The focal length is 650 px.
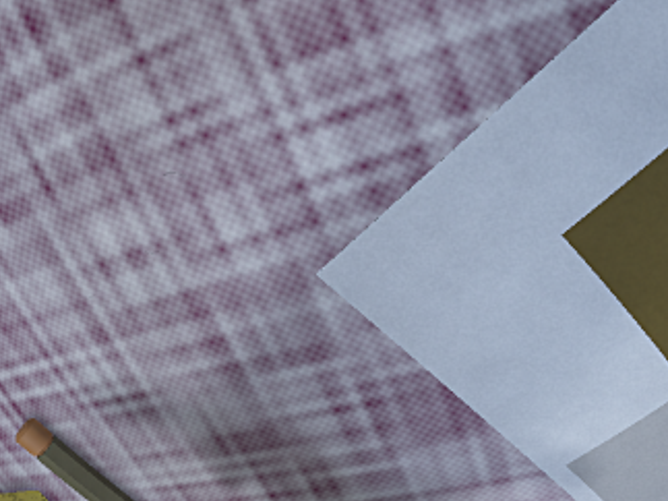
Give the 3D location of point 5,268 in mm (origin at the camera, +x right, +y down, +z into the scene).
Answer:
(-78, 3, 142)

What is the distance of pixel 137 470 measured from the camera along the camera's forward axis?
0.171 metres

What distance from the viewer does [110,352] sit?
15.0 cm

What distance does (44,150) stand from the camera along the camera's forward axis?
0.126 meters

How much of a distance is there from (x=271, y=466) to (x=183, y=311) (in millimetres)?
50

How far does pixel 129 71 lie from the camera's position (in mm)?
116

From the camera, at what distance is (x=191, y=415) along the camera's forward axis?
0.514 feet

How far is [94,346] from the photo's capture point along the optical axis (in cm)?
15.0

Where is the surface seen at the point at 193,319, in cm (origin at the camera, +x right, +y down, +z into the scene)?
(-3.1, 1.5, 14.2)

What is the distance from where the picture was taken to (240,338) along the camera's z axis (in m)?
0.143

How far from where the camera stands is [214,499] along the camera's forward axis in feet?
0.565
